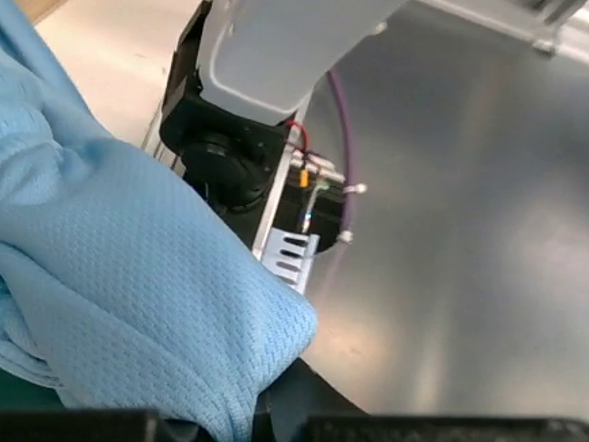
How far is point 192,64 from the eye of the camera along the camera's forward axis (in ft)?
0.933

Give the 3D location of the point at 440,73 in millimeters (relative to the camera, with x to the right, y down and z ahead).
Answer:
(135, -138, 519)

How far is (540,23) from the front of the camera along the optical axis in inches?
22.44

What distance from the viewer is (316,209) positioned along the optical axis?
0.442m

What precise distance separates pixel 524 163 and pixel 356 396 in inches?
10.53

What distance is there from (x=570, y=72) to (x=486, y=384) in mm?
332

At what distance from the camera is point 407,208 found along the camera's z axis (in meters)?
0.459

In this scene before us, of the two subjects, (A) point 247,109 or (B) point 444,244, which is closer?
(A) point 247,109

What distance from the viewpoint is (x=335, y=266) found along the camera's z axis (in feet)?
1.397

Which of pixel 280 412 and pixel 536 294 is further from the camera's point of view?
pixel 536 294

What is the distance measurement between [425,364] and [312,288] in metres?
0.105

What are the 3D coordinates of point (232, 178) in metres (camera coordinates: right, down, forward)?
(-0.039, -0.026, 0.325)

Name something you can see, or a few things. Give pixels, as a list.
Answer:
- light blue mesh fabric shorts (78,237)

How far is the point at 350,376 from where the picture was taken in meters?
0.397

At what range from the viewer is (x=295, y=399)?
0.263ft

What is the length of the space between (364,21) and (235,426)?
0.170 meters

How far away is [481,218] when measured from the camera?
470 millimetres

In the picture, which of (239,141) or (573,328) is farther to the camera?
(573,328)
